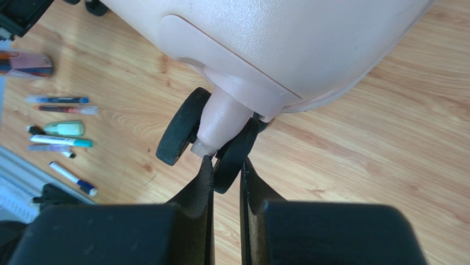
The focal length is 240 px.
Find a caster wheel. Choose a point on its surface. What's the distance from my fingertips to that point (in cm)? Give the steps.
Where the fingertips would meet: at (231, 159), depth ≈ 14.9 cm
Caster wheel: at (232, 154), depth ≈ 13.1 cm
Ahead = object depth − fingertip depth = 13.1 − 14.9 = -1.8 cm
Right of the fingertips ≈ 0.1 cm
Down from the fingertips ≈ -0.5 cm
Total distance = √(ahead² + right² + down²) = √((-1.8)² + 0.1² + (-0.5)²) = 1.9 cm
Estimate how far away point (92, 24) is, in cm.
37.8
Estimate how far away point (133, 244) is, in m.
0.031
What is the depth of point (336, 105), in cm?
29.3
